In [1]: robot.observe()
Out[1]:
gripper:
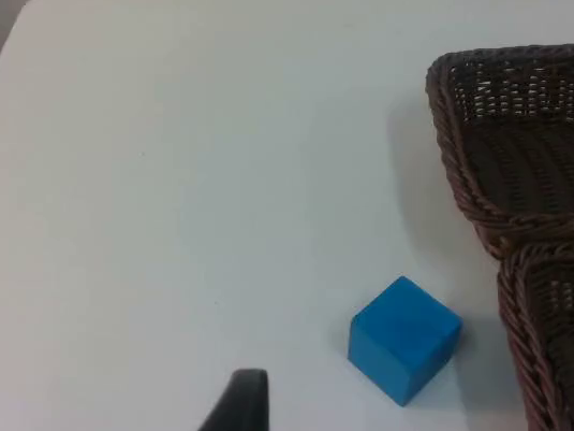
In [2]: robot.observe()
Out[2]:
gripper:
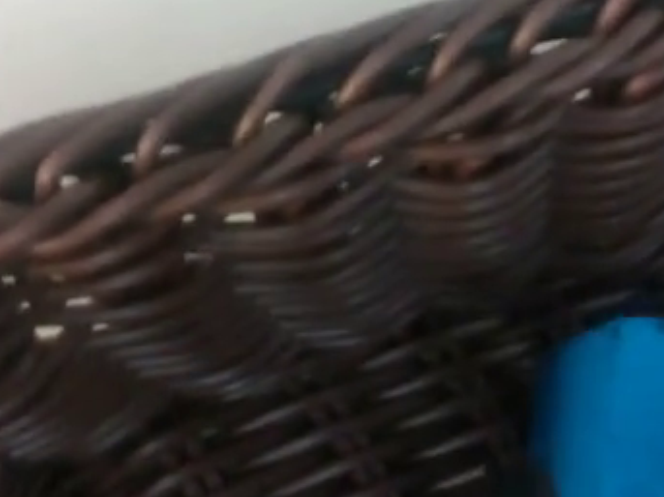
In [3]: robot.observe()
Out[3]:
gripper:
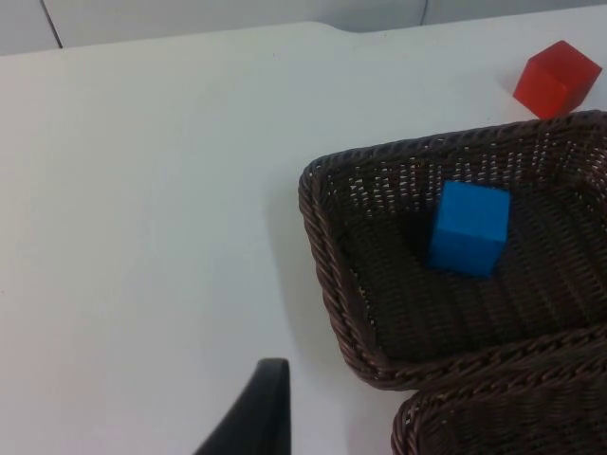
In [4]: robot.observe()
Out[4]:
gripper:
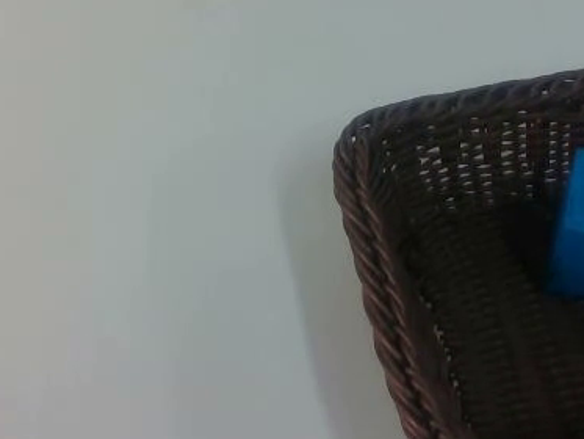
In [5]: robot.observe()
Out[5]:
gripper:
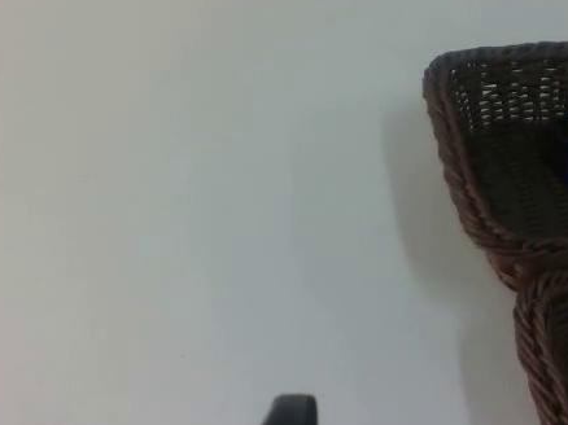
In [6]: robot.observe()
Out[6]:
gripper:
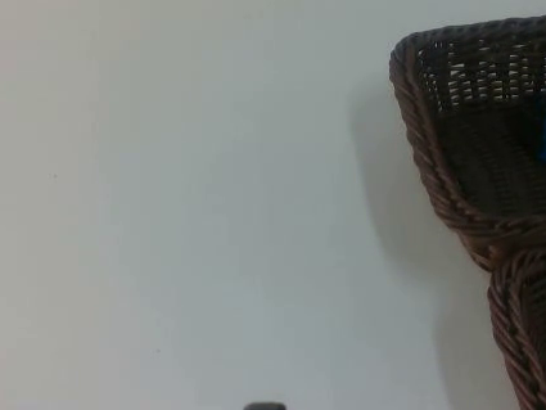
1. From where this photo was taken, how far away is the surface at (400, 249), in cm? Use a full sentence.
Judging by eye, the surface at (400, 249) is 50.3cm from the camera.
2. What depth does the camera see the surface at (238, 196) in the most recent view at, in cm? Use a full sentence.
From where the picture was taken, the surface at (238, 196) in the most recent view is about 54.5cm away.
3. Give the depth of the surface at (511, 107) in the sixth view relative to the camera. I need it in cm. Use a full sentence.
Looking through the camera, the surface at (511, 107) in the sixth view is about 56.3cm away.
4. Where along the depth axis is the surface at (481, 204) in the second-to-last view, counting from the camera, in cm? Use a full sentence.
Measured from the camera, the surface at (481, 204) in the second-to-last view is 44.5cm away.
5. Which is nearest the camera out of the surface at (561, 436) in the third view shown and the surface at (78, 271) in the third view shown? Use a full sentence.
The nearer to the camera, of the surface at (561, 436) in the third view shown and the surface at (78, 271) in the third view shown, is the surface at (561, 436) in the third view shown.
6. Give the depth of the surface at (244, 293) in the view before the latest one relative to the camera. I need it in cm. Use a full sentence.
The distance between the camera and the surface at (244, 293) in the view before the latest one comes out to 49.9cm.
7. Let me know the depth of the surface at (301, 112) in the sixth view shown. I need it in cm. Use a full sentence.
The z-distance from the camera to the surface at (301, 112) in the sixth view shown is 60.2cm.
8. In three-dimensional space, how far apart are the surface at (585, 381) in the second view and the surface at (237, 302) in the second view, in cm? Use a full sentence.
The segment joining the surface at (585, 381) in the second view and the surface at (237, 302) in the second view has a length of 4.9cm.
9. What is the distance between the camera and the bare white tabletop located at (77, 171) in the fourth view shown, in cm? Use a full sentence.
The z-distance from the camera to the bare white tabletop located at (77, 171) in the fourth view shown is 52.4cm.
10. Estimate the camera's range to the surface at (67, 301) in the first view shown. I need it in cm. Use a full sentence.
The surface at (67, 301) in the first view shown sits 47.5cm from the camera.
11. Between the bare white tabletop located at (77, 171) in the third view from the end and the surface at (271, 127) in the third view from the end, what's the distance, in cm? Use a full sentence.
As the crow flies, the bare white tabletop located at (77, 171) in the third view from the end to the surface at (271, 127) in the third view from the end is 10.7cm.
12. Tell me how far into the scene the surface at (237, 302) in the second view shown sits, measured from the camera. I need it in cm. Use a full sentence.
In camera coordinates, the surface at (237, 302) in the second view shown has a depth of 16.7cm.
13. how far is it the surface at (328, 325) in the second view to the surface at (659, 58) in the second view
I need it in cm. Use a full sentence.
The surface at (659, 58) in the second view lies at a distance from the surface at (328, 325) in the second view of about 6.6cm.
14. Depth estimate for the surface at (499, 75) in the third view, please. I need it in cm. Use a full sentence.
The distance between the lens and the surface at (499, 75) in the third view is 60.8cm.
